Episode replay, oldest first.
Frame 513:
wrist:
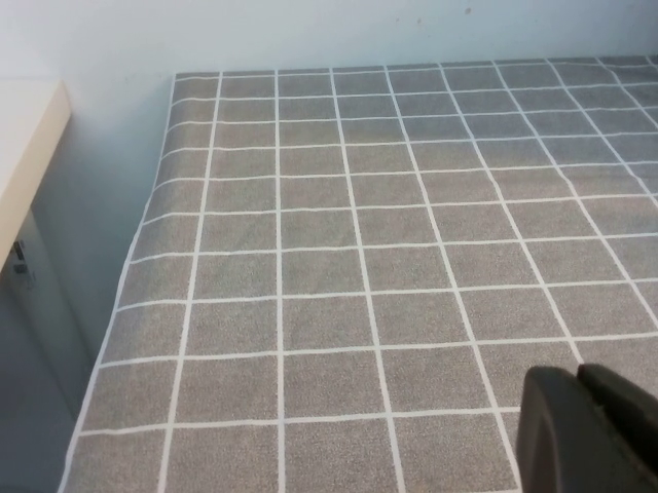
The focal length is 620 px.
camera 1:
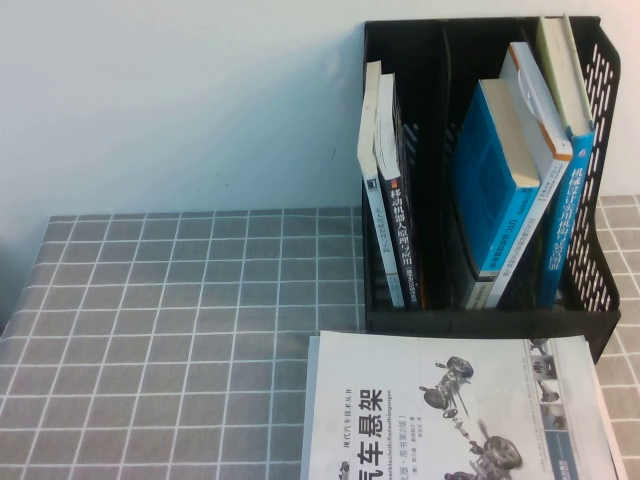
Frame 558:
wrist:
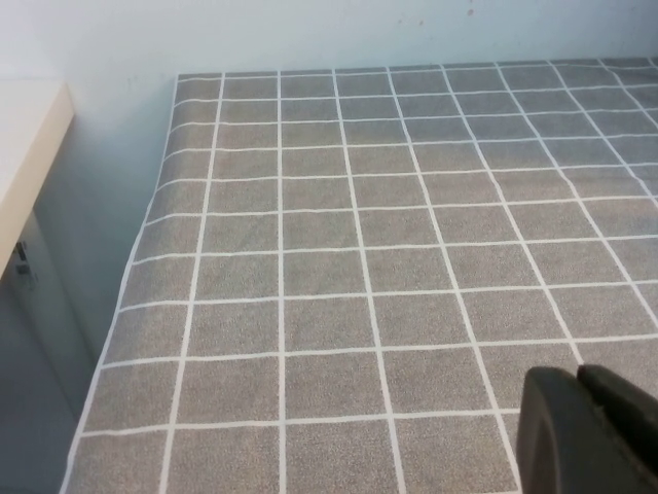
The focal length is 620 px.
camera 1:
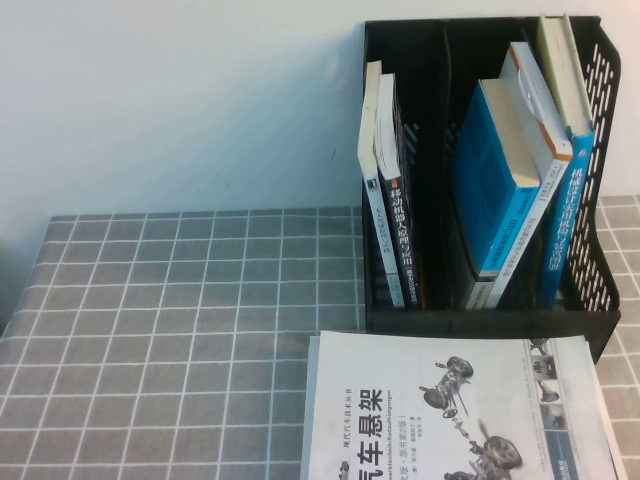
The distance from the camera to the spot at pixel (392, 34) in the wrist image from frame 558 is 563 millimetres.
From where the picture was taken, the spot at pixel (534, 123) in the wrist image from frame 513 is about 492 millimetres away.
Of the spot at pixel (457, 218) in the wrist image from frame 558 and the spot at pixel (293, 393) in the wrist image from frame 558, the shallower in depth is the spot at pixel (293, 393) in the wrist image from frame 558.
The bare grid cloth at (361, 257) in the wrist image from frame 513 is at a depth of 371 millimetres.
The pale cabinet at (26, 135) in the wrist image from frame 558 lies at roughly 495 millimetres from the camera.
